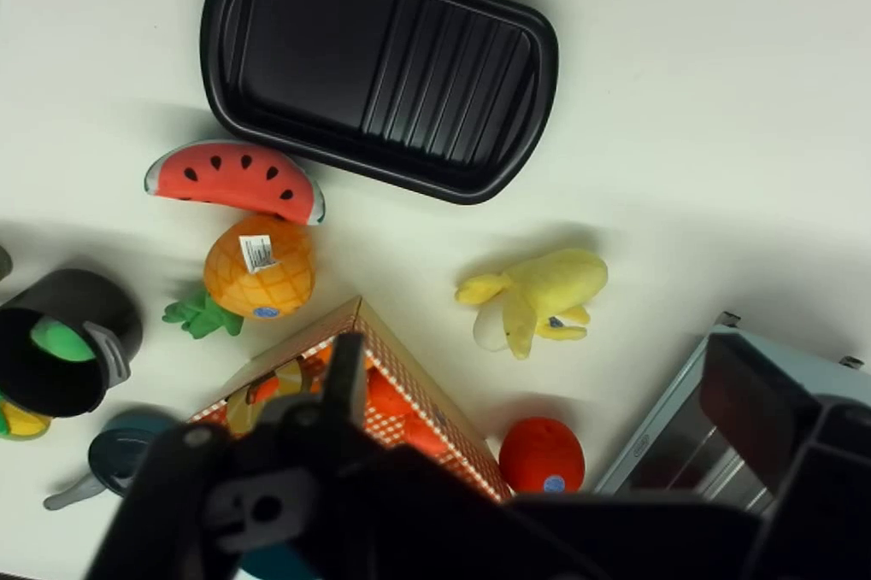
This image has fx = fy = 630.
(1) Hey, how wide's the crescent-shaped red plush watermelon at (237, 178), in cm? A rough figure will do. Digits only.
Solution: 5
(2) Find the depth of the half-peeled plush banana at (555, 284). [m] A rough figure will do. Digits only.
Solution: 0.51
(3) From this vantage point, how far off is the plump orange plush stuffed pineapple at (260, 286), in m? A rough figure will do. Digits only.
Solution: 0.47
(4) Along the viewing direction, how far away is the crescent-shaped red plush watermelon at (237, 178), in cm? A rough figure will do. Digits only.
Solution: 48
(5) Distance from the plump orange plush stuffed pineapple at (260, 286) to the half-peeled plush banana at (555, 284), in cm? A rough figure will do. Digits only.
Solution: 23
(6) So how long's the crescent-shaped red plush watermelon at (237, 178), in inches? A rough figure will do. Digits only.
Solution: 5
